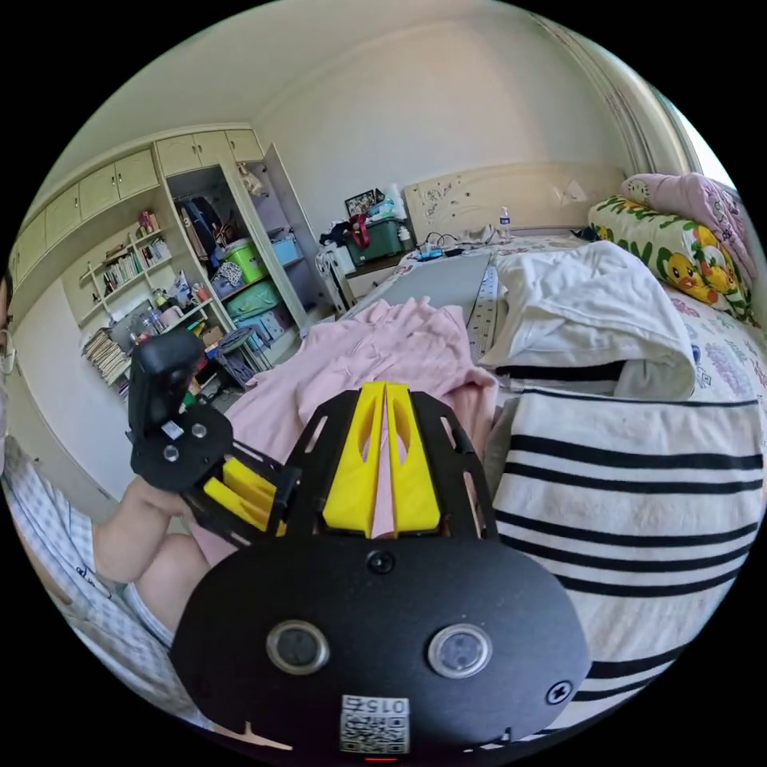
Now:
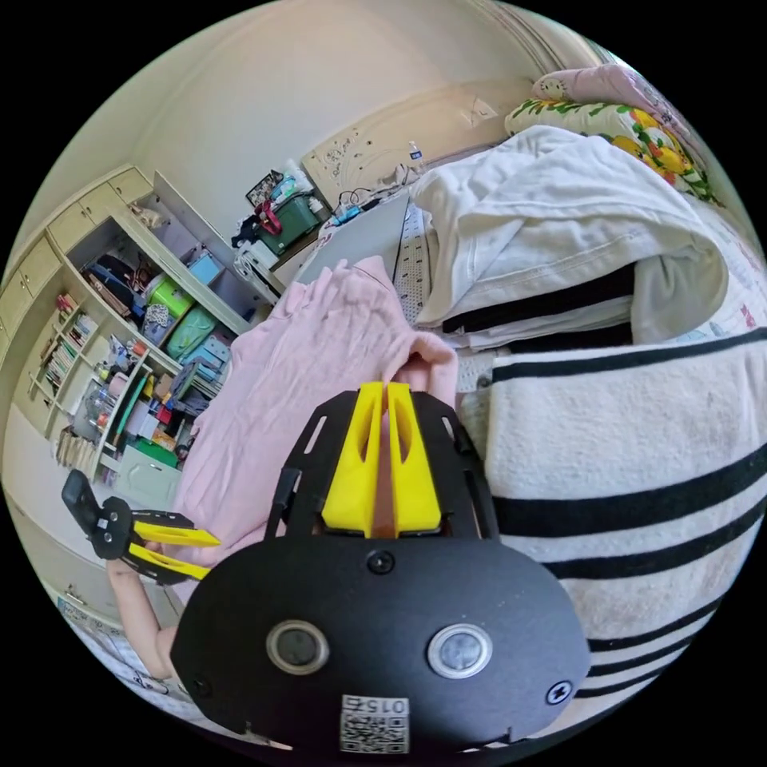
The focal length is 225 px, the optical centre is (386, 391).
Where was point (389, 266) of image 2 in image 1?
[465, 317]
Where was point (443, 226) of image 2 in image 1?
[515, 306]
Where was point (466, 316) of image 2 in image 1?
[512, 368]
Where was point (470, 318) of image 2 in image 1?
[515, 370]
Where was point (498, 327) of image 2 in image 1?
[530, 380]
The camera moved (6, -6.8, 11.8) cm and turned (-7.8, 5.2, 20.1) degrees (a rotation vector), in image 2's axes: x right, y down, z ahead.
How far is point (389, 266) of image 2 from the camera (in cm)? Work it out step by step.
Same point in image 1: (465, 317)
Lens distortion: too large to triangulate
Depth ≈ 44.9 cm
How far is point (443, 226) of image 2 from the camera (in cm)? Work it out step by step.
Same point in image 1: (515, 306)
Lens distortion: too large to triangulate
Depth ≈ 22.8 cm
